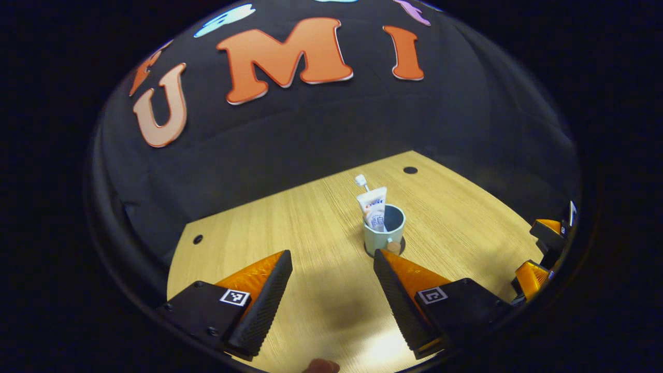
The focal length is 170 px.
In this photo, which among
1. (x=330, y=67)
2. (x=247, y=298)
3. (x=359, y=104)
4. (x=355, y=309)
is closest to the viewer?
(x=247, y=298)

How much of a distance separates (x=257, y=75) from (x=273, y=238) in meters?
0.508

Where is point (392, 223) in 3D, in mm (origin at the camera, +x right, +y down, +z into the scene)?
(127, 76, 313)

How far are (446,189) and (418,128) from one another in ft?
1.108

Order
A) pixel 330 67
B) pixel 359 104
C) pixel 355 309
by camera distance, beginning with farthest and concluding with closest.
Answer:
pixel 359 104 → pixel 330 67 → pixel 355 309

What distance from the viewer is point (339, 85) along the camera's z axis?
0.410 metres

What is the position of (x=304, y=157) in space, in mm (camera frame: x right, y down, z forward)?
(-83, -120, 527)

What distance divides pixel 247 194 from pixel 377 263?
52.5 cm

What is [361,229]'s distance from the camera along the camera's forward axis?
0.392 m

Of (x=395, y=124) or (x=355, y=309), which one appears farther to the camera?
(x=395, y=124)

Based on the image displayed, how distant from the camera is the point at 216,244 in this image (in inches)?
16.07

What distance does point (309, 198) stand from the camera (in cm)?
53.2

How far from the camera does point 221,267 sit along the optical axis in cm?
33.5

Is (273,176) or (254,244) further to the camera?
(273,176)

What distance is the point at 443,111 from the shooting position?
50.7cm

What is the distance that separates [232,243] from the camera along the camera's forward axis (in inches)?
16.03

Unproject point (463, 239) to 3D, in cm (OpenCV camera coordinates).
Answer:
(32.2, 13.4, 28.6)

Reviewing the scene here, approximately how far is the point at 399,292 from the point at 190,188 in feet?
2.113

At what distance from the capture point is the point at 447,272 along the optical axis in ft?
0.774

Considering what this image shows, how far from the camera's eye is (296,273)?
0.311 m

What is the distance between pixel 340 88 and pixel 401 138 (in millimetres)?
339

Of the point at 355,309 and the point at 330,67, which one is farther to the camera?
the point at 330,67

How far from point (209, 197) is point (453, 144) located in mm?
1053
